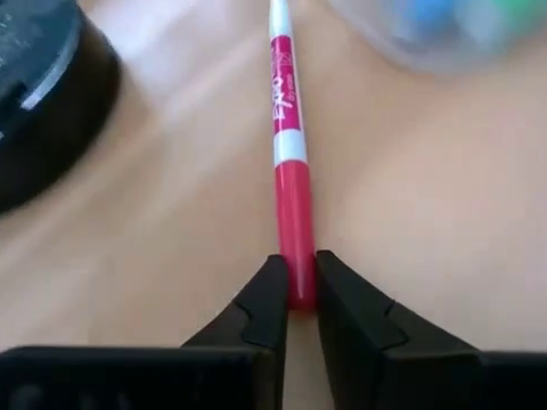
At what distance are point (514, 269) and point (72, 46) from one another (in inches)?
6.24

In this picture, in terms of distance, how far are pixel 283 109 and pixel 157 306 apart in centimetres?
6.6

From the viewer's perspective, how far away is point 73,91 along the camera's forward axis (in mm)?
136

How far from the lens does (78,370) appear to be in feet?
0.111

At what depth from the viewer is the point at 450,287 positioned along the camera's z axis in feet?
0.275

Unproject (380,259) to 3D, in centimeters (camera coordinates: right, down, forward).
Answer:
(2.8, 1.4, 9.7)

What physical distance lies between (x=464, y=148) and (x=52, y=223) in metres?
0.136

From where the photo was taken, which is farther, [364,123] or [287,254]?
[364,123]

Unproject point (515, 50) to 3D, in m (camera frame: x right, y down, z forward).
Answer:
(0.071, -0.045, 0.112)

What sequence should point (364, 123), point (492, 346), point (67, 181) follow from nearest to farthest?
1. point (492, 346)
2. point (364, 123)
3. point (67, 181)

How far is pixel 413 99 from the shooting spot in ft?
0.373

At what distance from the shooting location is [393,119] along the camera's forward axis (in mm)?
112

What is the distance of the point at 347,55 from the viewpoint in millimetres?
127

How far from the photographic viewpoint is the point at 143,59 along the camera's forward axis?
0.154 m

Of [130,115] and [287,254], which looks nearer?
[287,254]

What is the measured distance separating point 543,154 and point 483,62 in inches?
1.33

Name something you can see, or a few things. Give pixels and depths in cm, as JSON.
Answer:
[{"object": "red marker", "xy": [284, 125], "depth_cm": 10.5}]

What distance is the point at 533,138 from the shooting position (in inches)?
3.94
